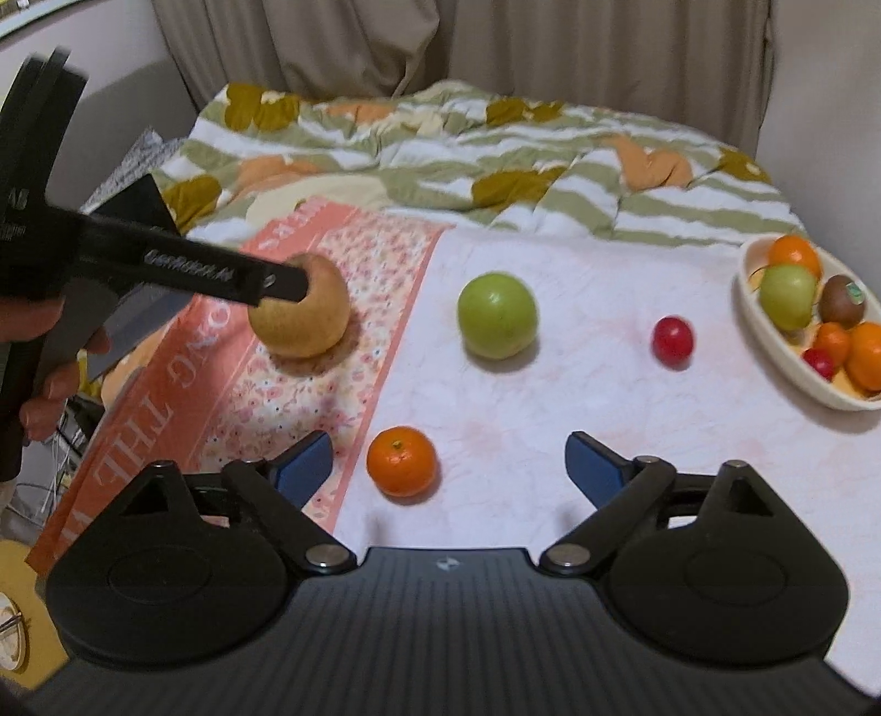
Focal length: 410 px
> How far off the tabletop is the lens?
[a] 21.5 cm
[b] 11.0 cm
[a] 21.5 cm
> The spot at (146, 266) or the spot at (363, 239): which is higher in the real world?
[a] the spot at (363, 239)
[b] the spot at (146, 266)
[b] the spot at (146, 266)
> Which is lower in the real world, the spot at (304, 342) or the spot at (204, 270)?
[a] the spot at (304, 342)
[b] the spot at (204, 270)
[a] the spot at (304, 342)
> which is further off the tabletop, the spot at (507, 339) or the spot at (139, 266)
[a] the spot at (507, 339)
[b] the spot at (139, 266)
[b] the spot at (139, 266)
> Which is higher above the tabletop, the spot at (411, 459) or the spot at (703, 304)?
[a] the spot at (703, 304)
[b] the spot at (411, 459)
[b] the spot at (411, 459)
